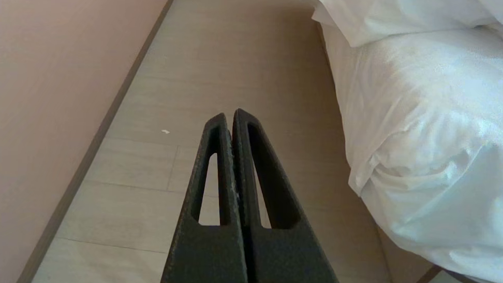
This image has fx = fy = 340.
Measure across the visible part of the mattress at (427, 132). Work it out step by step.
True size ≈ 36.7 cm
Endpoints: (427, 32), (427, 258)
Size in pixels = 258 − 32 = 226 px
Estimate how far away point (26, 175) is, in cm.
72.6
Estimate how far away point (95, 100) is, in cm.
103.6
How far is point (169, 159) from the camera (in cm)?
106.3
